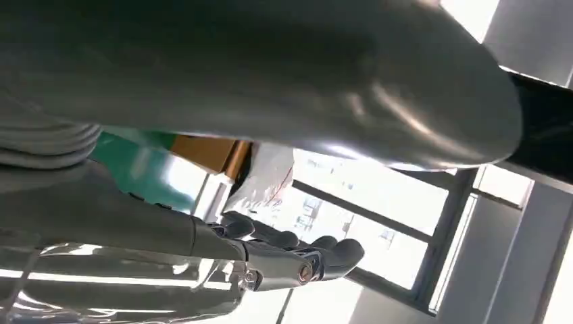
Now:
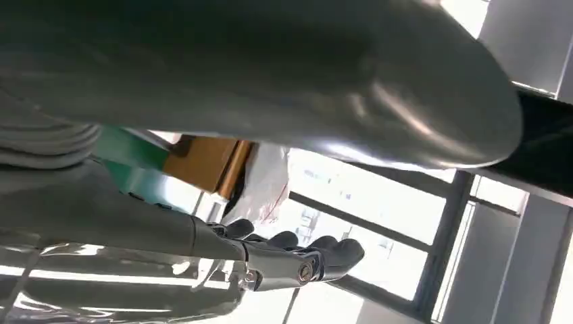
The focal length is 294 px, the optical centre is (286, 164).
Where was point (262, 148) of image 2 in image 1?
hidden
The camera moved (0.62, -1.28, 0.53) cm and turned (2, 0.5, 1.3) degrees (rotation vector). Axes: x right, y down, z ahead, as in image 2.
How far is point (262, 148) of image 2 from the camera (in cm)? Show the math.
Same point in image 1: hidden, so can't triangulate
Estimated depth ≈ 58.3 cm
